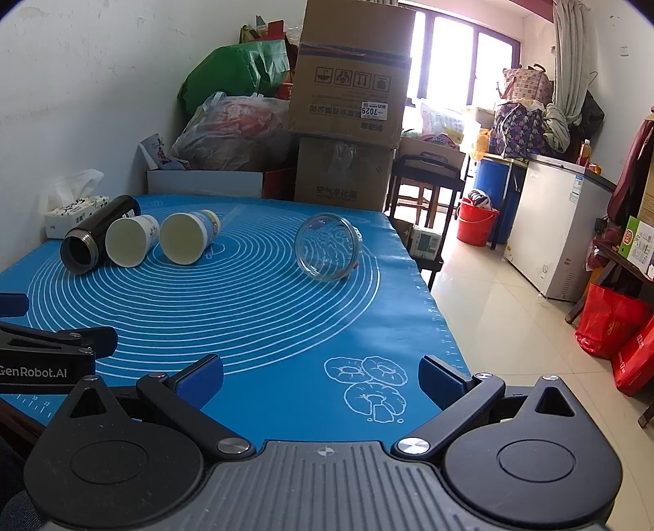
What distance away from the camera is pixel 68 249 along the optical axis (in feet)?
1.021

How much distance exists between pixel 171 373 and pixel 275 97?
114.7cm

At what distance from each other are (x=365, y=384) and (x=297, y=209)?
0.521 m

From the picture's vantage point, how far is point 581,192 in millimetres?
1216

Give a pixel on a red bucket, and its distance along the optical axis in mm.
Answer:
(476, 223), 2159 mm

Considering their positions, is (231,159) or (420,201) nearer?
(231,159)

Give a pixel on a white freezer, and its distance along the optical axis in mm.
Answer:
[560, 229], 1429 mm

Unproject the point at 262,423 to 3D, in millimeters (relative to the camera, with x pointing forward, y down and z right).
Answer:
(193, 94, -45)

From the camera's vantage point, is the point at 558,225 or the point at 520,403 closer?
the point at 520,403

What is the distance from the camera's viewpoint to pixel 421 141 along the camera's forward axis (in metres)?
0.761

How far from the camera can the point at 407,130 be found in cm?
79.9

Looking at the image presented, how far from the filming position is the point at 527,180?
71.40 inches

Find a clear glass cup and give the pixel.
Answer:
[329, 247]

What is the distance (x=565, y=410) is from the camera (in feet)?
0.205

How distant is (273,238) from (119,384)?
14.04 inches

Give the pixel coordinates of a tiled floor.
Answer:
[511,327]

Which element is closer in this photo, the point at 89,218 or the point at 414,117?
the point at 89,218

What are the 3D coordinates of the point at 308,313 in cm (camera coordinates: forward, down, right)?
(32.0, 2.8, -1.9)

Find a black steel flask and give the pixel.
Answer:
[96, 235]

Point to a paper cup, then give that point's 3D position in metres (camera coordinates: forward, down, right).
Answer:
[131, 241], at (0.350, -0.062, -0.265)

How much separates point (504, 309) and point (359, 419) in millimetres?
1483

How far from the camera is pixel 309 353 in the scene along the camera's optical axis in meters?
0.264

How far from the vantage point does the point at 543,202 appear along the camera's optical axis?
161.1cm
